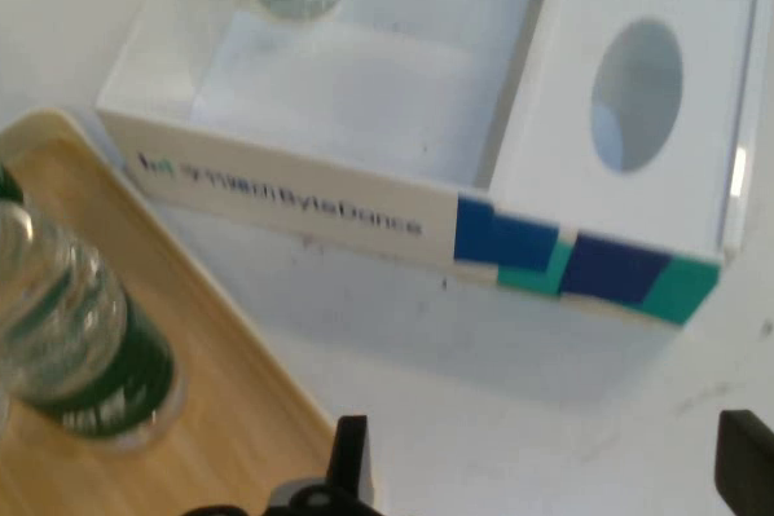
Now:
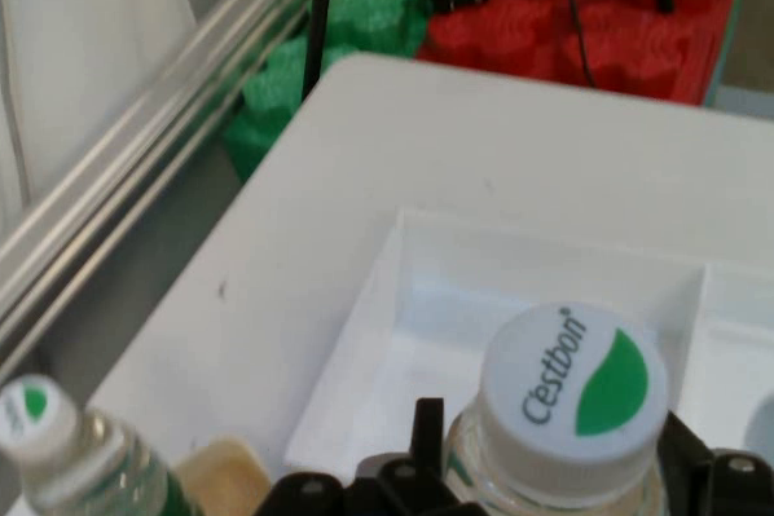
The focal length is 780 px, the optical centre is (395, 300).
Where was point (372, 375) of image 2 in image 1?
[211, 46]
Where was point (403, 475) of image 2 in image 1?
on the gripper
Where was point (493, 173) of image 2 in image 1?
out of view
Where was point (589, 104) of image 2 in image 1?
out of view
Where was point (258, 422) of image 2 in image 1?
[85, 102]
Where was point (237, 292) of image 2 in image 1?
out of view
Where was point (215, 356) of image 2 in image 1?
[33, 35]
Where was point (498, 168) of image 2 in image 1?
out of view
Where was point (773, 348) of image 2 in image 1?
out of view
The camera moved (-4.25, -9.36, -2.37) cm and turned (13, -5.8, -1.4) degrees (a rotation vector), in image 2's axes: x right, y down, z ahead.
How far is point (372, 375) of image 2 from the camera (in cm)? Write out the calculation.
In image 1: (211, 46)
Lens distortion: small
Without the rotation = (211, 46) rotated by (-13, 5.8, 1.4) degrees = (303, 231)
Disparity in y = 231 - 375 = -144 px
Pixels from centre = 231 - 300 = -69 px
Depth = (focal length * move down - pixels from centre * move ahead) / disparity = (780 * (-9.36) - (-69) * (-2.37)) / (-144) = (-7300.8 - 163.53) / (-144) = -7464.33 / (-144) = 51.8 cm
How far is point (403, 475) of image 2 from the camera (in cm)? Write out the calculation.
In image 1: it moves with the camera, so can't triangulate
Depth by eye: about 13.8 cm
